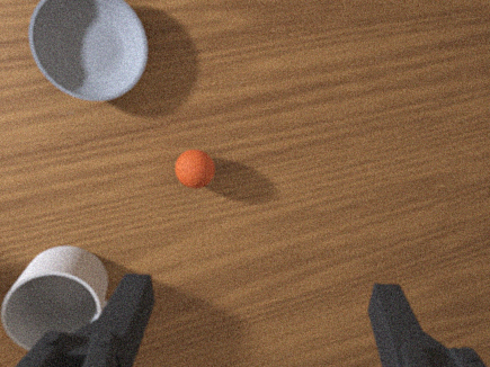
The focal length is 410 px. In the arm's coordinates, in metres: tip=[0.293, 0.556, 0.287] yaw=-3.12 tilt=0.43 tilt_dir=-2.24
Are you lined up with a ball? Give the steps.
Ball: pixel (195, 169)
Where the gripper would land: (187, 173)
Offset right in the image ~ 0.008 m
Offset up in the image ~ 0.005 m
Image right, in the arm's axes = (cos(yaw), sin(yaw)) = (cos(-3.12), sin(-3.12)) = (-1.000, -0.022)
Image up, in the arm's axes = (-sin(yaw), cos(yaw)) = (0.022, -1.000)
Move = offset right * image right + offset up * image up = 0.008 * (-1.000, -0.022) + 0.005 * (0.022, -1.000) = (-0.008, -0.005) m
Goal = tip + move = (0.293, 0.556) + (-0.008, -0.005) = (0.285, 0.551) m
Length of the move = sqrt((-0.008)**2 + (-0.005)**2) = 0.009 m
Lined up (within 0.02 m)? 0.009 < 0.02, so yes
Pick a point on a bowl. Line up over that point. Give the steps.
Bowl: pixel (88, 42)
Where the gripper would land: (187, 173)
Offset right in the image ~ -0.093 m
Offset up in the image ~ 0.127 m
Image right, in the arm's axes = (cos(yaw), sin(yaw)) = (cos(-3.12), sin(-3.12)) = (-1.000, -0.022)
Image up, in the arm's axes = (-sin(yaw), cos(yaw)) = (0.022, -1.000)
Move = offset right * image right + offset up * image up = -0.093 * (-1.000, -0.022) + 0.127 * (0.022, -1.000) = (0.096, -0.125) m
Goal = tip + move = (0.293, 0.556) + (0.096, -0.125) = (0.389, 0.431) m
Length of the move = sqrt(0.096**2 + (-0.125)**2) = 0.158 m
Lined up before moving (within 0.02 m)? 0.158 >= 0.02, so no
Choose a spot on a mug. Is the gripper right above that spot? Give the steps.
Mug: pixel (55, 295)
Where the gripper would land: (187, 173)
Offset right in the image ~ -0.144 m
Offset up in the image ~ -0.143 m
Image right, in the arm's axes = (cos(yaw), sin(yaw)) = (cos(-3.12), sin(-3.12)) = (-1.000, -0.022)
Image up, in the arm's axes = (-sin(yaw), cos(yaw)) = (0.022, -1.000)
Move = offset right * image right + offset up * image up = -0.144 * (-1.000, -0.022) + (-0.143) * (0.022, -1.000) = (0.141, 0.146) m
Goal = tip + move = (0.293, 0.556) + (0.141, 0.146) = (0.434, 0.702) m
Length of the move = sqrt(0.141**2 + 0.146**2) = 0.203 m
Lined up (within 0.02 m)? 0.203 >= 0.02, so no
